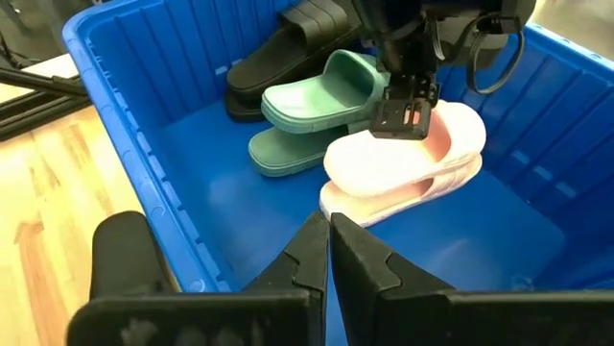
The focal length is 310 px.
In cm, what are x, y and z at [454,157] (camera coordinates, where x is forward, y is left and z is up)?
(36.5, -17.3, 1.8)

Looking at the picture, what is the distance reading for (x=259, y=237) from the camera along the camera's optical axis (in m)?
0.420

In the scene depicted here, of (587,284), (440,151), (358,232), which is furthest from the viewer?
(440,151)

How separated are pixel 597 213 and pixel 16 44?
2.697m

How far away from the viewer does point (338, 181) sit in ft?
1.155

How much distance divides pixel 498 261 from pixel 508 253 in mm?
21

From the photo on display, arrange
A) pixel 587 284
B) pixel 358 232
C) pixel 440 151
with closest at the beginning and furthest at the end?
1. pixel 358 232
2. pixel 587 284
3. pixel 440 151

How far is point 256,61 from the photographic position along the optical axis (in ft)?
1.662

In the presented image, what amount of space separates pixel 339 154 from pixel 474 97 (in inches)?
9.03

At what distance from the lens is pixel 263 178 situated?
0.472 m

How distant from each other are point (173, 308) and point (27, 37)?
265.9 centimetres

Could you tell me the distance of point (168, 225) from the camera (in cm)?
22.0

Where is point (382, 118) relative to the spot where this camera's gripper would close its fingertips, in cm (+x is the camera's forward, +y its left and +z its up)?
(19.3, -6.3, 7.0)

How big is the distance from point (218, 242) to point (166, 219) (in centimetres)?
20.6

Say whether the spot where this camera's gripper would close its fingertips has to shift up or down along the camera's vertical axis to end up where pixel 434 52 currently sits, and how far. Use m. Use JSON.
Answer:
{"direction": "up", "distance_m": 0.125}

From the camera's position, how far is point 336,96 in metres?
0.437

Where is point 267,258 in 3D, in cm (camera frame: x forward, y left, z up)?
(40.5, 5.1, -11.1)

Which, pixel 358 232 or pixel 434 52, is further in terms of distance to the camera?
pixel 434 52

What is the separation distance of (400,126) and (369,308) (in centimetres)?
25.0

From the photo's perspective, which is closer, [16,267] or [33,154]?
[16,267]

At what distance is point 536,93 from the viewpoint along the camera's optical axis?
0.365 metres

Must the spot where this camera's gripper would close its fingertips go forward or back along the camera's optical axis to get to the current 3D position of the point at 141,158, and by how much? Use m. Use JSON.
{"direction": "forward", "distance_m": 0.144}

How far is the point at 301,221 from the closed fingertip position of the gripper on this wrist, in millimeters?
327

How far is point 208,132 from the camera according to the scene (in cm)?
52.5

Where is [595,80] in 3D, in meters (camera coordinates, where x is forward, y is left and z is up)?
(0.314, -0.292, 0.093)

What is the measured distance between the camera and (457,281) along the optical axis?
1.264ft

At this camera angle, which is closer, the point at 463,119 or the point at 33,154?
the point at 463,119
